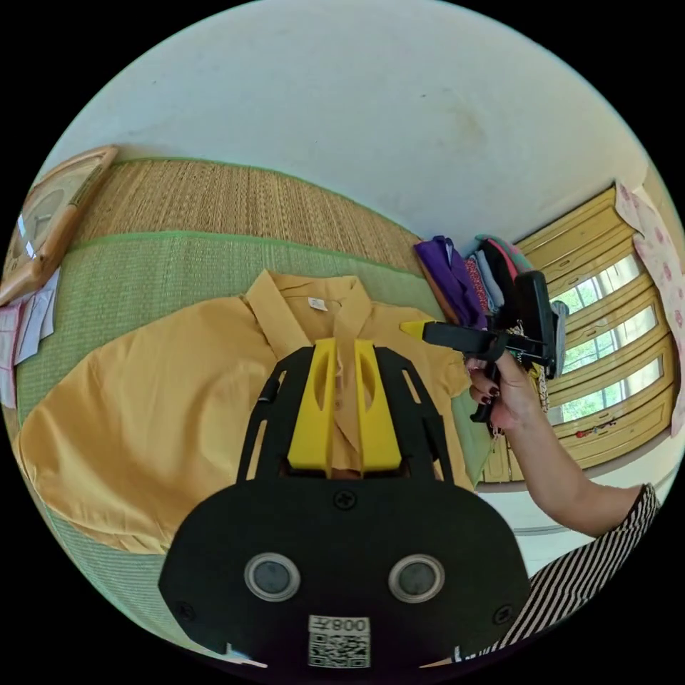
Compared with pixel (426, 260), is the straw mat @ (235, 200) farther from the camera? No
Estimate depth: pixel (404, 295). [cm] Estimated at 54.8cm.
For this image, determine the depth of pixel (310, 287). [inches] Depth: 13.0in.
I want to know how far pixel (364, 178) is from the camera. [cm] The camera is 49.7cm from pixel (364, 178).
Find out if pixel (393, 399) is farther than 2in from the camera Yes
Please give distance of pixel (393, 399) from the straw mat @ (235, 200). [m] About 0.460m apart.
